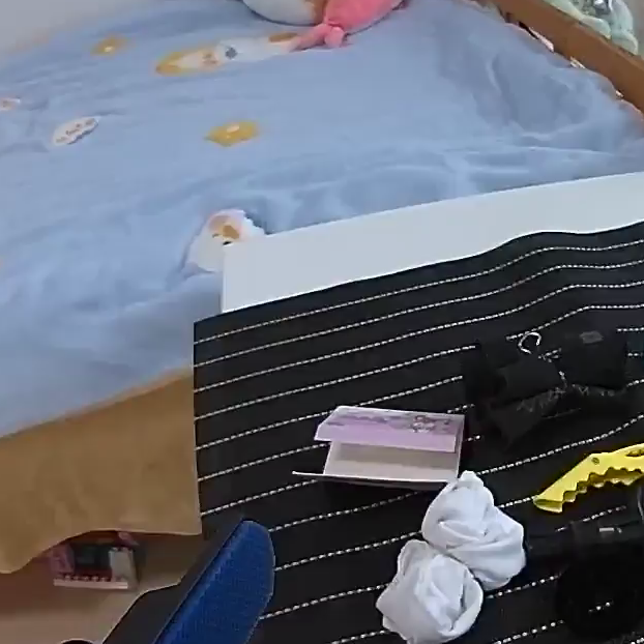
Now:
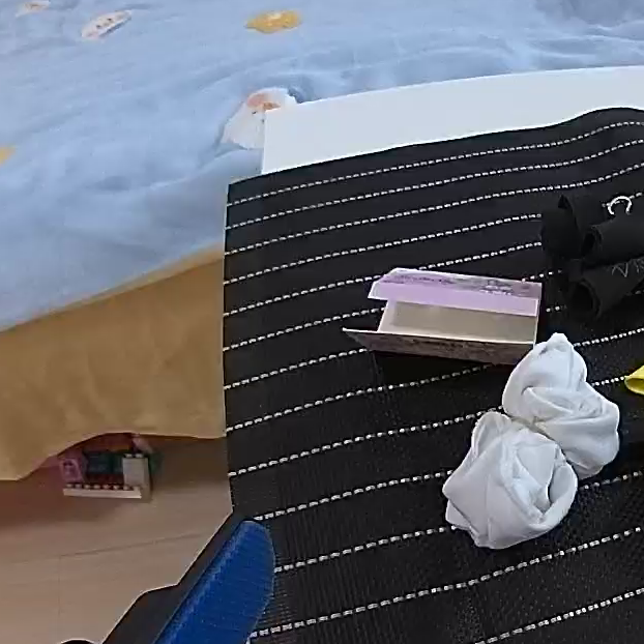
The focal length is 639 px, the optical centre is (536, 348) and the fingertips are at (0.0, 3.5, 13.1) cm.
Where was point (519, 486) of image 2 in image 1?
[432, 603]
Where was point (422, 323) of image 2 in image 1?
[361, 459]
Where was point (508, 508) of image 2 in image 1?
[425, 620]
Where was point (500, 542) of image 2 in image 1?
[423, 643]
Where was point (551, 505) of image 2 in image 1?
[461, 615]
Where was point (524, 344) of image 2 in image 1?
[440, 481]
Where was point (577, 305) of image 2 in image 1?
[492, 436]
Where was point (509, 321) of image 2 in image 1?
[432, 456]
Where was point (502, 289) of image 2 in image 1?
[427, 426]
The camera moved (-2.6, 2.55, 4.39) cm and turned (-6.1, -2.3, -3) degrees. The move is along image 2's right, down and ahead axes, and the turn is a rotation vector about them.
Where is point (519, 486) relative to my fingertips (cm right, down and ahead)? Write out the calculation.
Match in image 1: (432, 603)
Lens distortion: too large to triangulate
Estimated depth ≈ 16.7 cm
Right of the camera = (x − centre x) × depth / focal length = (519 − 536) × 16.7 / 639 = -0.4 cm
Down from the camera = (y − centre y) × depth / focal length = (486 − 348) × 16.7 / 639 = 3.6 cm
From the fingertips = (right, down, depth) − fingertips = (-0.4, 3.6, 16.7) − (0.0, 3.5, 13.1) = (-0.4, 0.1, 3.6) cm
If I closed now, would that point be between the fingertips? no
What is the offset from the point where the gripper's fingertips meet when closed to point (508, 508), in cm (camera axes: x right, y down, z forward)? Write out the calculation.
Match in image 1: (425, 620)
Lens distortion: too large to triangulate
Estimated depth ≈ 16.6 cm
Right of the camera = (x − centre x) × depth / focal length = (508 − 536) × 16.6 / 639 = -0.7 cm
Down from the camera = (y − centre y) × depth / focal length = (508 − 348) × 16.6 / 639 = 4.2 cm
From the fingertips = (right, down, depth) − fingertips = (-0.7, 4.2, 16.6) − (0.0, 3.5, 13.1) = (-0.7, 0.7, 3.5) cm
If I closed now, would that point be between the fingertips? no
